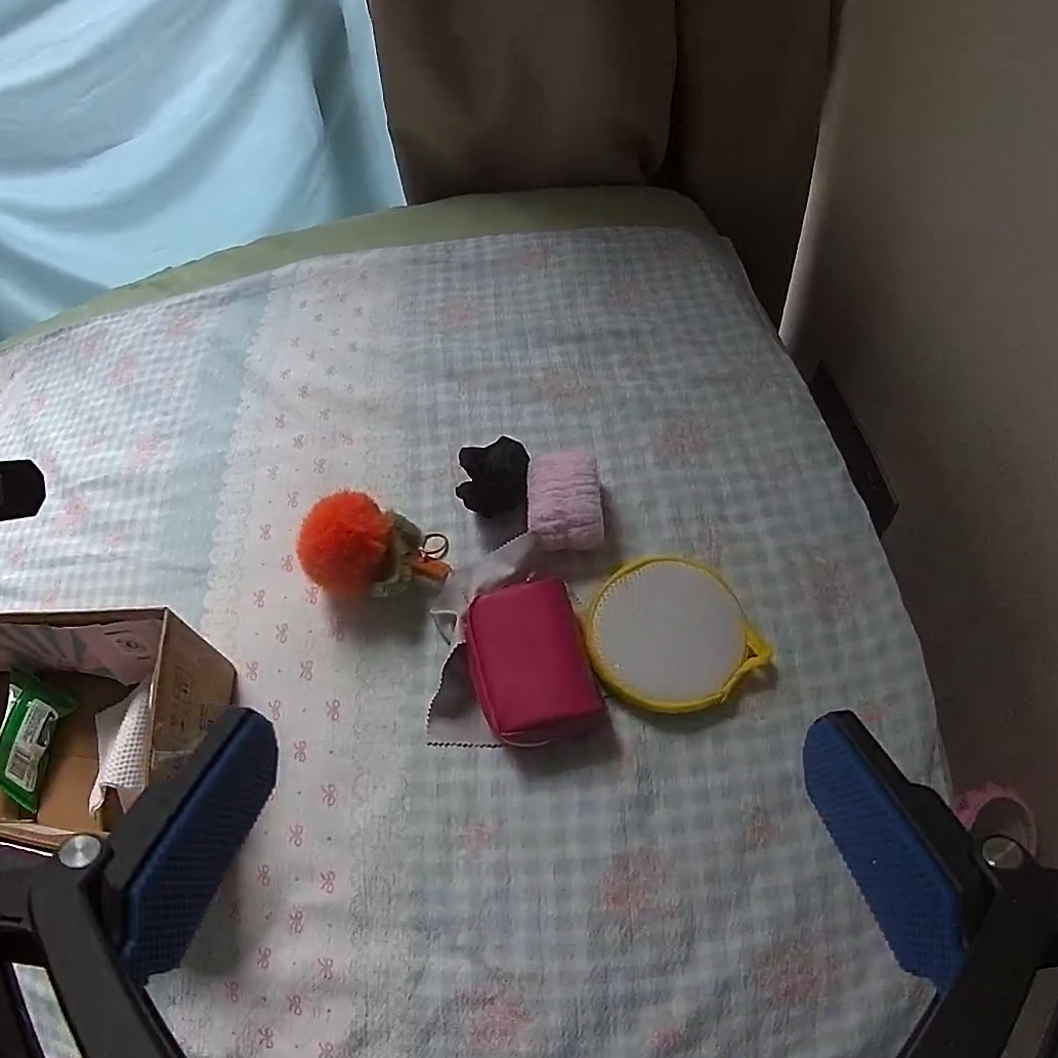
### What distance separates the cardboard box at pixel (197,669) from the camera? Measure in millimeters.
I'd say 377 mm.

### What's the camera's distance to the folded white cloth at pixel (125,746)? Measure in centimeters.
The camera is 35.0 cm from the folded white cloth at pixel (125,746).

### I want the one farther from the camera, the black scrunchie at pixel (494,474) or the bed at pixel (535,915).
the black scrunchie

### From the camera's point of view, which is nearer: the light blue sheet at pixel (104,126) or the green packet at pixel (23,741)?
The green packet is closest.

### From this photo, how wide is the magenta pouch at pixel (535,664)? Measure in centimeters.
Somewhere near 7.4 cm.

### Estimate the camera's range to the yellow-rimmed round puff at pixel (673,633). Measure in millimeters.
402 mm or so.

